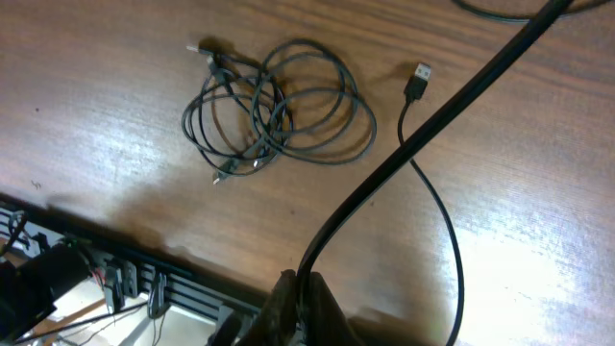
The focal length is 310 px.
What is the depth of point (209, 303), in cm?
41.5
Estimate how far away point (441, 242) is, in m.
0.313
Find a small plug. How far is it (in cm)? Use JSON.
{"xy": [419, 80], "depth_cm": 25.7}
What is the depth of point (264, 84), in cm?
30.1
